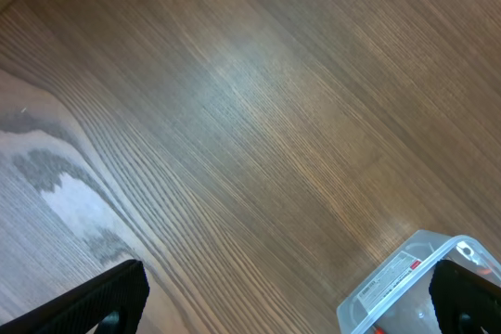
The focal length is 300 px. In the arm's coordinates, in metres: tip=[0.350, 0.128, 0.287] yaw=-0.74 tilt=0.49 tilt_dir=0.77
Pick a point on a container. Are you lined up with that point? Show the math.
Container: pixel (389, 301)
Going straight down, the gripper lands at: (283, 200)
Offset right in the image ~ 0.106 m
Offset up in the image ~ -0.093 m
Image right, in the arm's axes = (cos(yaw), sin(yaw)) = (cos(-0.74), sin(-0.74)) = (0.738, -0.674)
Image up, in the arm's axes = (-sin(yaw), cos(yaw)) = (0.674, 0.738)
Move = offset right * image right + offset up * image up = 0.106 * (0.738, -0.674) + (-0.093) * (0.674, 0.738) = (0.016, -0.140) m
Target = tip + move = (0.350, 0.128) + (0.016, -0.140) = (0.366, -0.012) m
Distance to move = sqrt(0.016**2 + (-0.140)**2) = 0.141 m
Lined up (within 0.02 m)? 0.141 >= 0.02, so no
